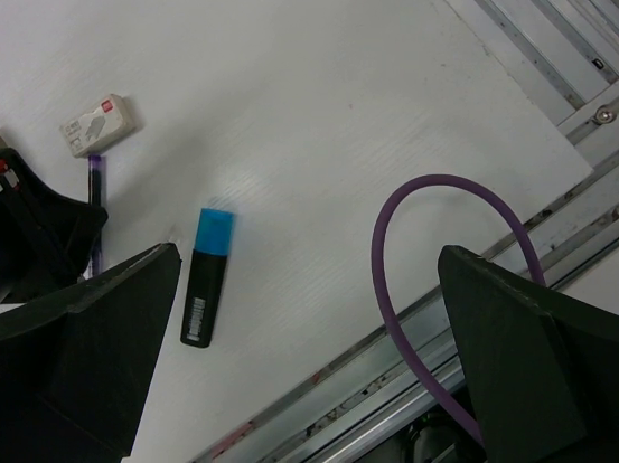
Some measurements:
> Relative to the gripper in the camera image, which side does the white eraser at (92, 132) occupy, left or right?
left
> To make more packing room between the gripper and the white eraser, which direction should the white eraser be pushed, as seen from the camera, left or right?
left
